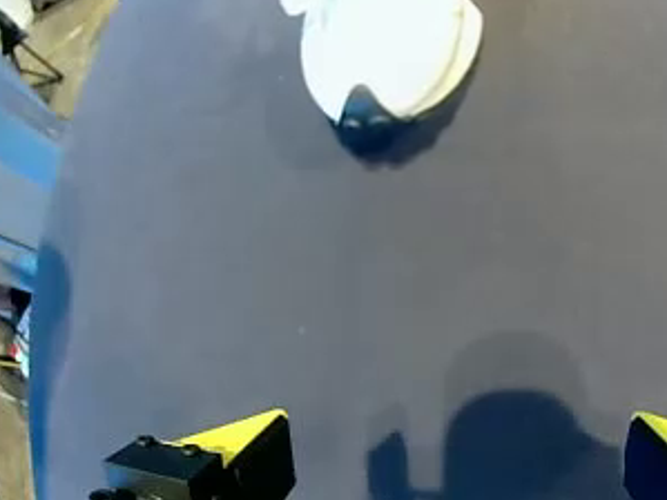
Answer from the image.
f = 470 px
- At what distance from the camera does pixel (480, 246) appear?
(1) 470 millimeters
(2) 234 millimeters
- 2
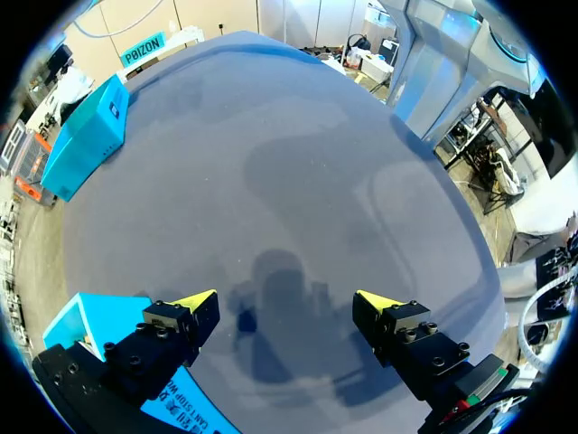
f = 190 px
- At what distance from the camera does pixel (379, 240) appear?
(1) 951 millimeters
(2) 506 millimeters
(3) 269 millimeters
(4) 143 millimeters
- 3
